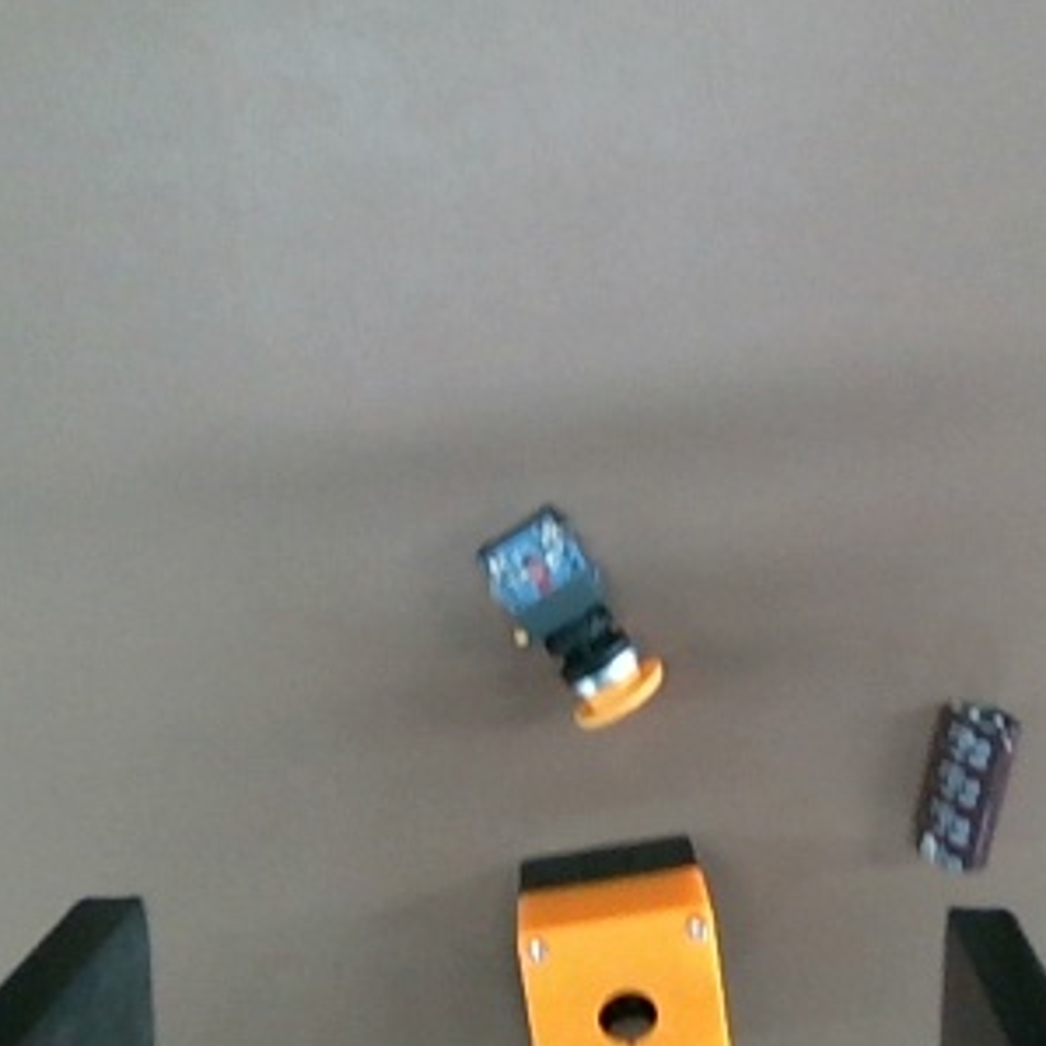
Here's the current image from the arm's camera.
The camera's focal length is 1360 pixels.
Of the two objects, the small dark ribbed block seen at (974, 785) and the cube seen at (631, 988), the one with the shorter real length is the small dark ribbed block.
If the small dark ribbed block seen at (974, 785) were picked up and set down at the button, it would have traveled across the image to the left.
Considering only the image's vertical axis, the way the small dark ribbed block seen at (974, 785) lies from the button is down.
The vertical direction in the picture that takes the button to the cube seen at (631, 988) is down.
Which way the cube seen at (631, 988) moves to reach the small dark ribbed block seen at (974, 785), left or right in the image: right.
